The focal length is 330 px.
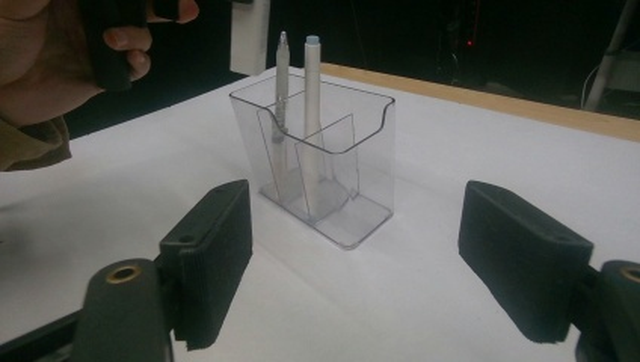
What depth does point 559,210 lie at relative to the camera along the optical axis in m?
0.258

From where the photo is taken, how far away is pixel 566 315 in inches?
2.54

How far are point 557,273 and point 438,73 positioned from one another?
5.808 ft

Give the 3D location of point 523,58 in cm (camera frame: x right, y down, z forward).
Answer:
(102.8, -62.2, 164.9)

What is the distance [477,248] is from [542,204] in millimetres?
232

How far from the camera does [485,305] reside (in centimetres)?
20.0

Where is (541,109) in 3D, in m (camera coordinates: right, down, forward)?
(0.297, -0.096, 0.437)

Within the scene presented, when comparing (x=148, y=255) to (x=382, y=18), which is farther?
(x=382, y=18)

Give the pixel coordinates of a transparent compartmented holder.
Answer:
(355, 151)

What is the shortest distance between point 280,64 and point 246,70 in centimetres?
8.7

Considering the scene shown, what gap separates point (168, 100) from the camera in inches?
25.68

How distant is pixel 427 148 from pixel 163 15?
27.4 centimetres

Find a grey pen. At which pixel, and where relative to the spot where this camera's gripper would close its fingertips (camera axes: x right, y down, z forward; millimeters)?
(281, 83), offset (-43, -93, 179)

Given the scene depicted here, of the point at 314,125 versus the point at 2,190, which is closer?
the point at 314,125

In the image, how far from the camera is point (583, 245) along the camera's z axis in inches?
2.40

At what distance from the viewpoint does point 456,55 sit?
1.813 m

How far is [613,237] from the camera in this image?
23.1 centimetres

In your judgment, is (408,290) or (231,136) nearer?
(408,290)

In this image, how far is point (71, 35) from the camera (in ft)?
0.770
